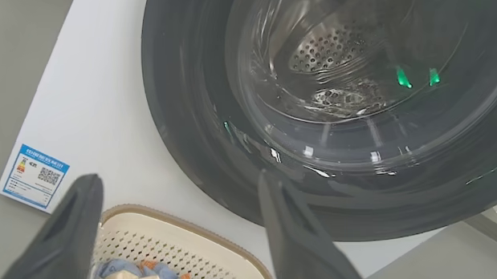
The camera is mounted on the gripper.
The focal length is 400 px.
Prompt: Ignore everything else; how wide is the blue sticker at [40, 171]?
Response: 6.5 centimetres

